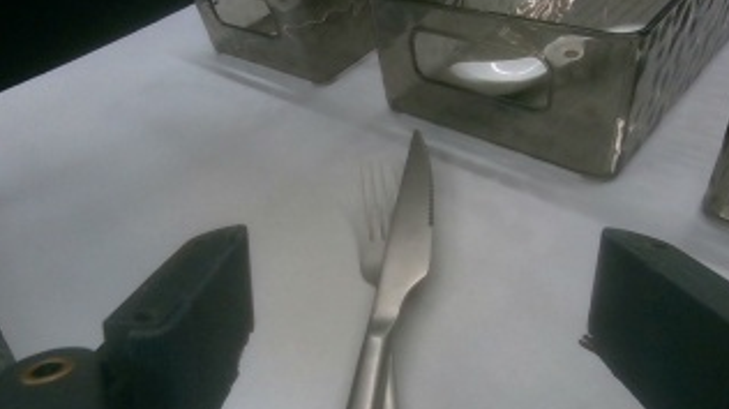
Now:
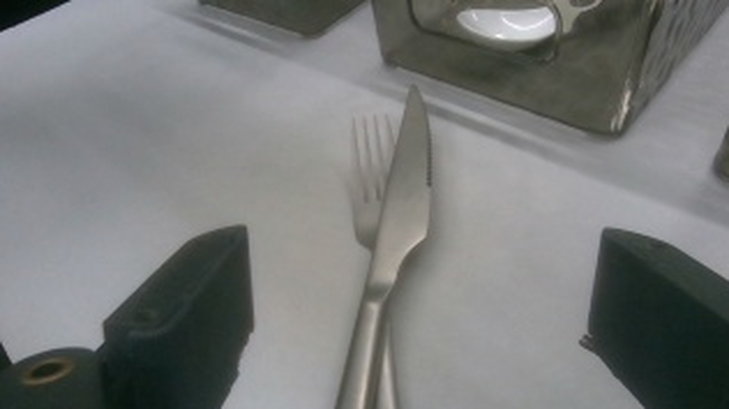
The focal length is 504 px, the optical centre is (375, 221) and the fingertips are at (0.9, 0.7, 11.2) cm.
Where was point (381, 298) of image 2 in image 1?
[384, 333]
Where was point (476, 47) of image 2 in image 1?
[476, 95]
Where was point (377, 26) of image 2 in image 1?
[383, 75]
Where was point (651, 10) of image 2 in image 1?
[636, 63]
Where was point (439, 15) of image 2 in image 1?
[440, 65]
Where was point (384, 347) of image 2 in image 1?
[386, 379]
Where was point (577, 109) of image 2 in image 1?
[572, 153]
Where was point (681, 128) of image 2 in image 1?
[671, 170]
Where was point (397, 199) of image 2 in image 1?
[401, 237]
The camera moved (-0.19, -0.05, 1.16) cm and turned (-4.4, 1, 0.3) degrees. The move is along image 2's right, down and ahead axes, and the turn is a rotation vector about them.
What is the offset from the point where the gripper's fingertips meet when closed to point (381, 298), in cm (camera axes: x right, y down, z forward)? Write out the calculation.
In image 1: (384, 333)
Lens distortion: small
Without the rotation = (384, 333) rotated by (4.4, -1, -0.3) degrees = (376, 293)
Shift in x = 376 − 381 = -5 px, too small to triangulate
Depth by eye ≈ 18.3 cm
Right of the camera = (x − centre x) × depth / focal length = (381 − 375) × 18.3 / 504 = 0.2 cm
Down from the camera = (y − centre y) × depth / focal length = (298 − 221) × 18.3 / 504 = 2.8 cm
Offset = (right, down, depth) − fingertips = (0.2, 2.8, 18.3) − (0.9, 0.7, 11.2) = (-0.7, 2.1, 7.1) cm
Between the fingers? no
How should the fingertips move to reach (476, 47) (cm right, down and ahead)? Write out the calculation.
In image 1: (476, 95)
Lens distortion: small
Without the rotation = (476, 95) rotated by (4.4, -1, -0.3) degrees = (468, 53)
Shift in x = 468 − 476 = -8 px, too small to triangulate
Depth by eye ≈ 24.9 cm
Right of the camera = (x − centre x) × depth / focal length = (476 − 375) × 24.9 / 504 = 5.0 cm
Down from the camera = (y − centre y) × depth / focal length = (47 − 221) × 24.9 / 504 = -8.6 cm
Offset = (right, down, depth) − fingertips = (5.0, -8.6, 24.9) − (0.9, 0.7, 11.2) = (4.1, -9.3, 13.7) cm
Between the fingers? no
